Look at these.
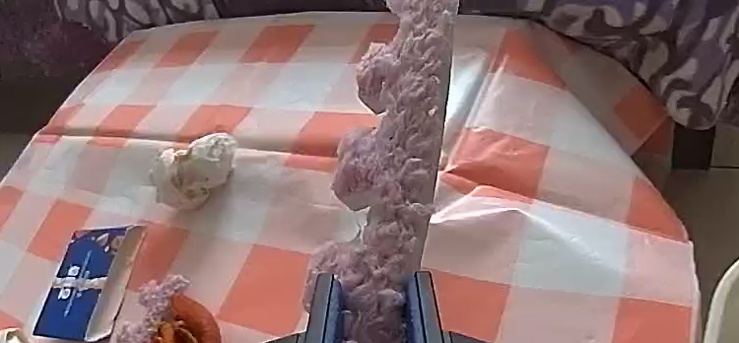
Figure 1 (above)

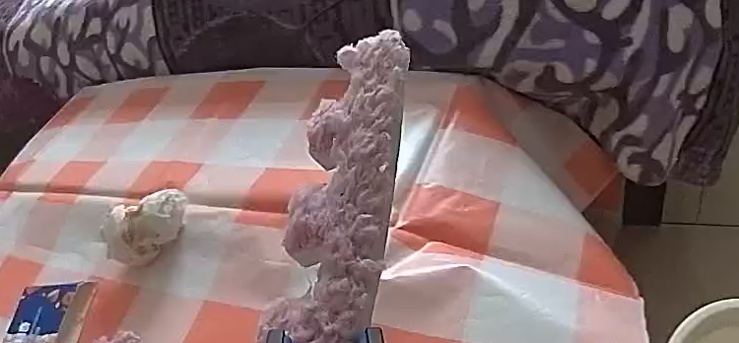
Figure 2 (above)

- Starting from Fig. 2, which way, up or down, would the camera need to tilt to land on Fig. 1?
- down
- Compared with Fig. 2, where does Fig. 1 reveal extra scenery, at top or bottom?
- bottom
